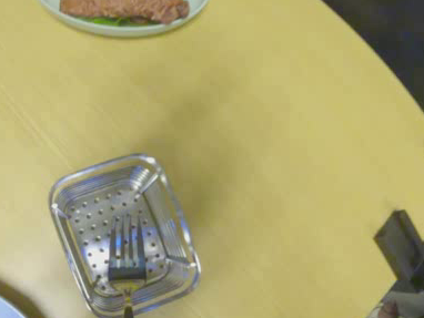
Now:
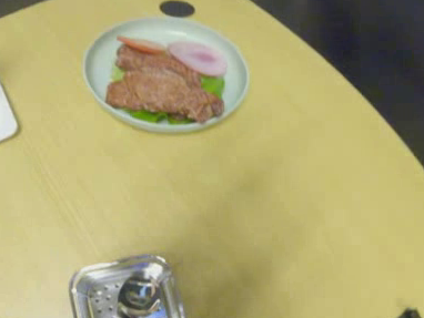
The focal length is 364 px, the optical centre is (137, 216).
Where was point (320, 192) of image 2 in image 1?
[295, 93]
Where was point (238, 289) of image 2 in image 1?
[224, 189]
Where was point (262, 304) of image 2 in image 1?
[253, 208]
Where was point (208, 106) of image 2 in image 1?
[172, 8]
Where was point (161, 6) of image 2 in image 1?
out of view
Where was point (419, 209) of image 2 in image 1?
[394, 114]
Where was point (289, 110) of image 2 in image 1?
[252, 15]
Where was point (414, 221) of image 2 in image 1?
[391, 124]
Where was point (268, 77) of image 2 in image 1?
out of view
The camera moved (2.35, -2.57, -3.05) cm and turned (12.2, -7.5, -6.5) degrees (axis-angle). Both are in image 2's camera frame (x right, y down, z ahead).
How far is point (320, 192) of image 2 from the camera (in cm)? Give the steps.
Same point in image 1: (295, 93)
Lens distortion: too large to triangulate
Depth by eye: about 38.9 cm
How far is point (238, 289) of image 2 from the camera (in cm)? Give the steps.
Same point in image 1: (224, 189)
Lens distortion: too large to triangulate
Depth by eye: about 35.0 cm
